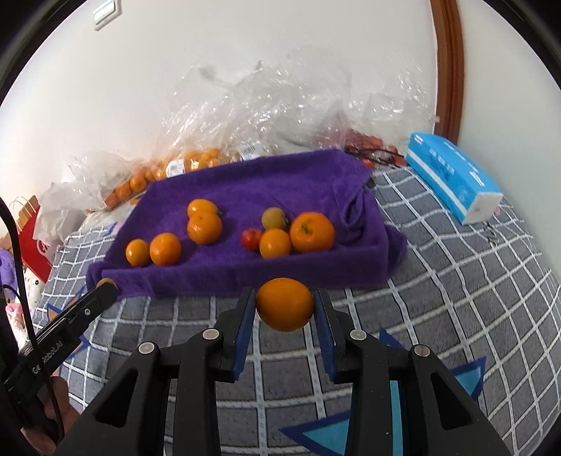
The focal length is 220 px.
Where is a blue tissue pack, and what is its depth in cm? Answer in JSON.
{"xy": [452, 175], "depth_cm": 20.6}
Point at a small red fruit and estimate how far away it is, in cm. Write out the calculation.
Pixel: (251, 239)
Edge pixels: (247, 250), (253, 228)
Span in the image = √((253 − 247)² + (250 − 228)²) = 23 px
Actual span ≈ 2.4 cm
Distance from the camera = focal length × actual span ÷ span in the image = 220 × 2.4 ÷ 23 = 23.0 cm
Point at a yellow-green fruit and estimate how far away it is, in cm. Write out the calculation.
Pixel: (272, 218)
Edge pixels: (261, 219), (286, 218)
Span in the image = √((286 − 261)² + (219 − 218)²) = 25 px
Actual span ≈ 2.7 cm
Distance from the camera = focal length × actual span ÷ span in the image = 220 × 2.7 ÷ 25 = 23.8 cm
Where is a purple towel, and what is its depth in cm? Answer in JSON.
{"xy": [252, 185], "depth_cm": 32.4}
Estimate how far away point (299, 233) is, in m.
0.196
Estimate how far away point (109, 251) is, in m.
0.215
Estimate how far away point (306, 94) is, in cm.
26.4
